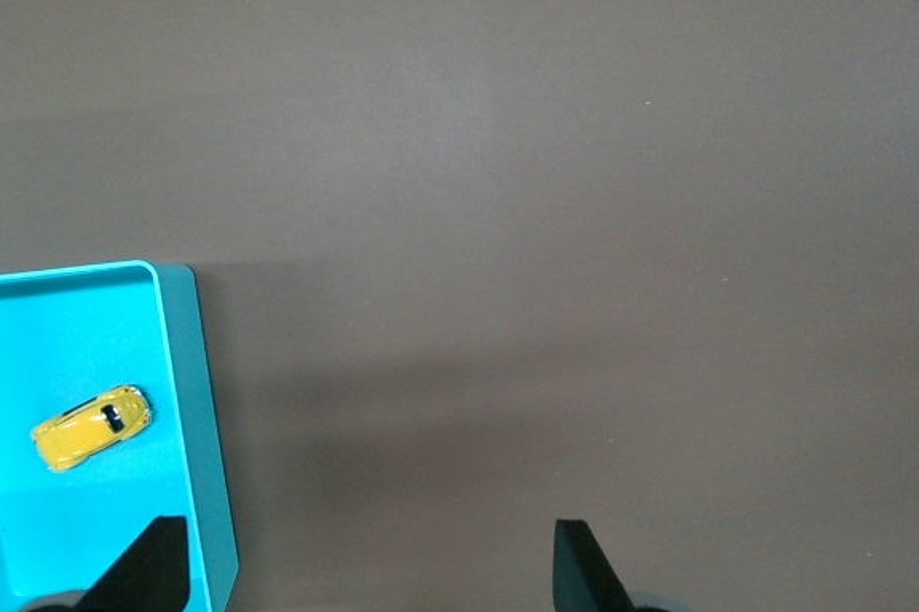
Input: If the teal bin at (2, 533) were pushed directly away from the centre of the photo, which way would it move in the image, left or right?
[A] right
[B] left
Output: B
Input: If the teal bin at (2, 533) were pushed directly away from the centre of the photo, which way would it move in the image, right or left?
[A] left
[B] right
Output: A
